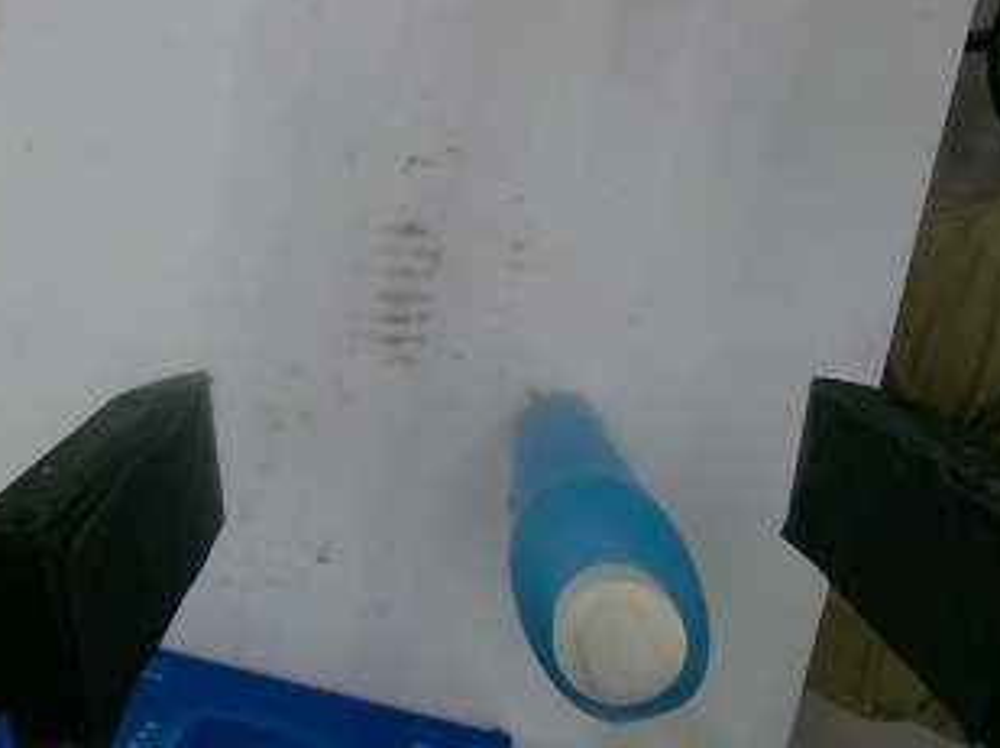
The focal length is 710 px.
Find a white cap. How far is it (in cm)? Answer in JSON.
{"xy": [616, 620], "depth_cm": 16.7}
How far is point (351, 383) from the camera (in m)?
0.368
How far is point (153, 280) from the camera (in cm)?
37.5
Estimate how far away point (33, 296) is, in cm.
38.5
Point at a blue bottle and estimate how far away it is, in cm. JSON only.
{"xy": [603, 571], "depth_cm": 18.1}
